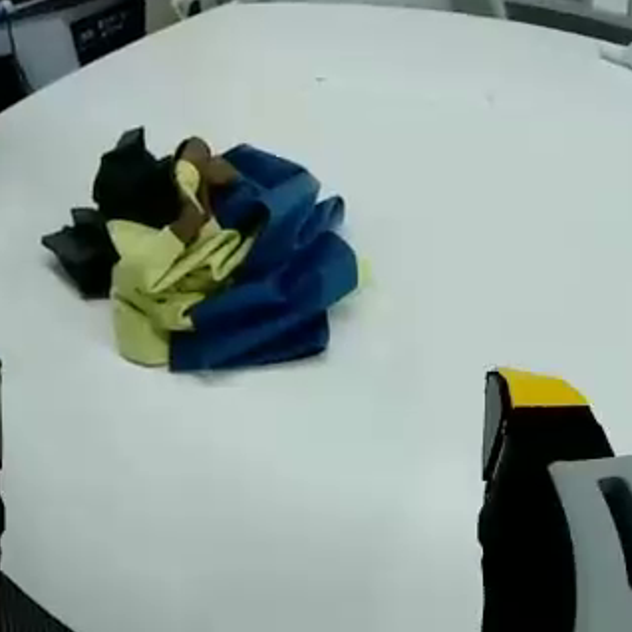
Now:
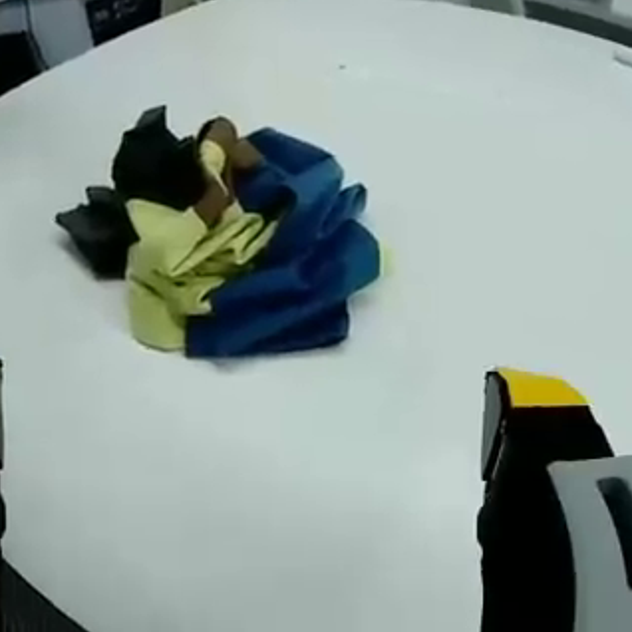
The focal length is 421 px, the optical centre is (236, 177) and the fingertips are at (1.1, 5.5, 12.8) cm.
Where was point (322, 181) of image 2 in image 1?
[297, 195]
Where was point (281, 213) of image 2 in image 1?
[256, 229]
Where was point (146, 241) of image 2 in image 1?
[126, 260]
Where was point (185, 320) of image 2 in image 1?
[169, 336]
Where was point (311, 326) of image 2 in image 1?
[289, 338]
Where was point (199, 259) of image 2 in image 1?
[178, 276]
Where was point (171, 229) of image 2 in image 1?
[149, 248]
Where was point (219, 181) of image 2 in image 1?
[194, 200]
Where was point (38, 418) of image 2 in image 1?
[32, 433]
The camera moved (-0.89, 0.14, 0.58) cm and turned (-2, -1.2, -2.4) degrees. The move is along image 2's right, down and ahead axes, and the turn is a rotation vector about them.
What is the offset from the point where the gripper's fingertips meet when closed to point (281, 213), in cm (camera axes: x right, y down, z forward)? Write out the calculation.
Same point in image 1: (256, 229)
Lens distortion: small
With the camera's turn undone = (256, 229) rotated by (2, 1.2, 2.4) degrees = (263, 215)
Parallax in x = 263 - 281 = -18 px
Pixels from centre = 263 - 236 = 27 px
Depth = (focal length * move right - pixels from centre * move ahead) / parallax = (421 * (-0.89) - 27 * 0.58) / (-18) = (-374.69 - 15.66) / (-18) = -390.35 / (-18) = 21.7 cm
Right of the camera = (x - centre x) * depth / focal length = (281 - 236) * 21.7 / 421 = 2.3 cm
Down from the camera = (y - centre y) * depth / focal length = (213 - 177) * 21.7 / 421 = 1.9 cm
From the fingertips = (right, down, depth) - fingertips = (2.3, 1.9, 21.7) - (1.1, 5.5, 12.8) = (1.2, -3.6, 8.9) cm
Is that point where the fingertips would close? no
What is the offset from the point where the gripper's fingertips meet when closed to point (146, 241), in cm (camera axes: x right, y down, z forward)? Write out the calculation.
Same point in image 1: (126, 260)
Lens distortion: too large to triangulate
Estimated depth ~ 21.1 cm
Right of the camera = (x - centre x) * depth / focal length = (146 - 236) * 21.1 / 421 = -4.5 cm
Down from the camera = (y - centre y) * depth / focal length = (241 - 177) * 21.1 / 421 = 3.2 cm
From the fingertips = (right, down, depth) - fingertips = (-4.5, 3.2, 21.1) - (1.1, 5.5, 12.8) = (-5.6, -2.3, 8.3) cm
Is that point where the fingertips would close? no
